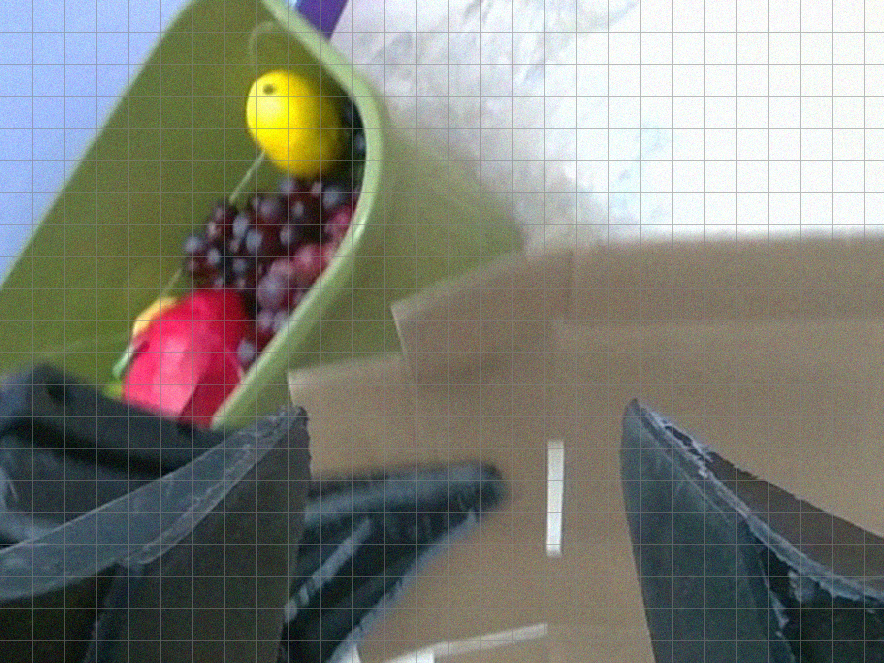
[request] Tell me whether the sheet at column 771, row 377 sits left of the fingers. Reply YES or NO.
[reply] NO
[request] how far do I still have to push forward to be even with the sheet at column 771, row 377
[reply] 3.1 cm
